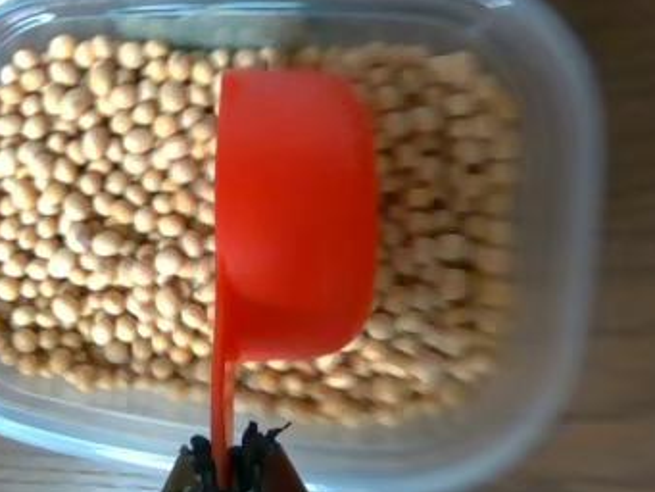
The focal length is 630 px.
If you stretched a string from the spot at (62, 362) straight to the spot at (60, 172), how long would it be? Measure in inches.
Roughly 2.0 inches
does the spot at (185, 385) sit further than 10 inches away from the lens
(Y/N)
N
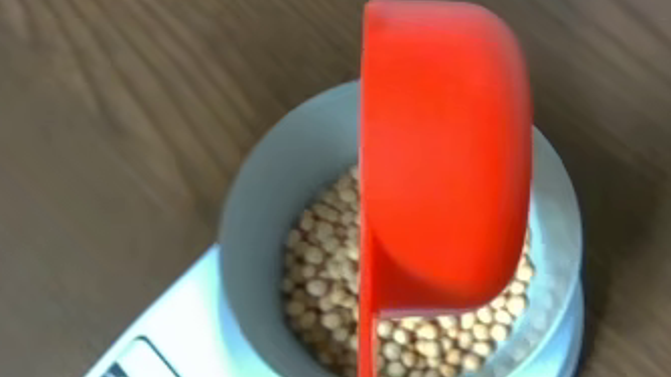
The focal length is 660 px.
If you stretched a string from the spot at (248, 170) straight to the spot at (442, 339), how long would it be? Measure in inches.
Roughly 3.6 inches
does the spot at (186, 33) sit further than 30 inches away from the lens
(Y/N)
N
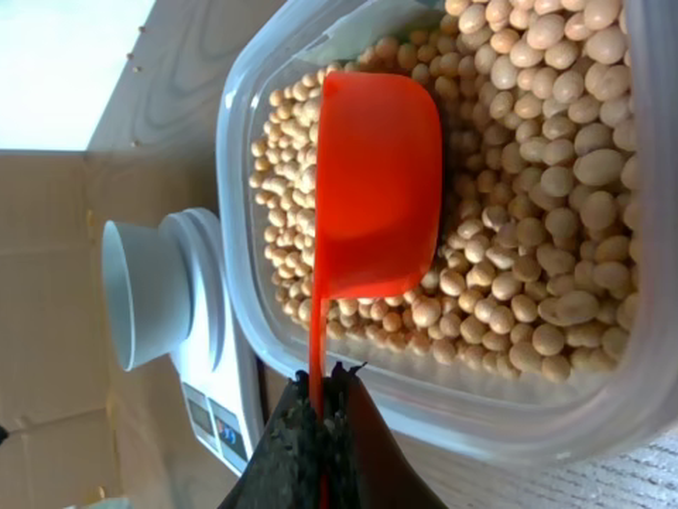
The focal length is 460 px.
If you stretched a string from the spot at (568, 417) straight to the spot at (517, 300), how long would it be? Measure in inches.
Roughly 1.2 inches
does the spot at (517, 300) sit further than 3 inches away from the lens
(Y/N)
Y
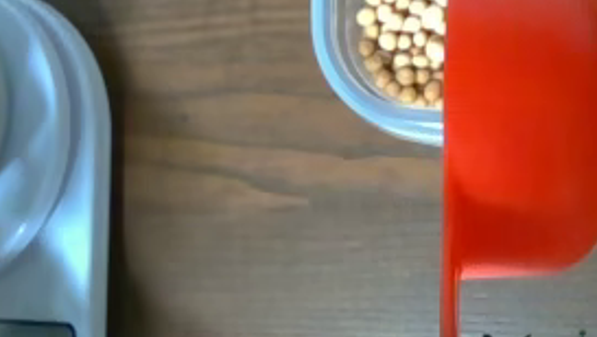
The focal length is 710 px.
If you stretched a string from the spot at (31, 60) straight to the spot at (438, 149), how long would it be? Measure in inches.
Roughly 7.4 inches
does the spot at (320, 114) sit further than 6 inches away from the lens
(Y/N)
Y
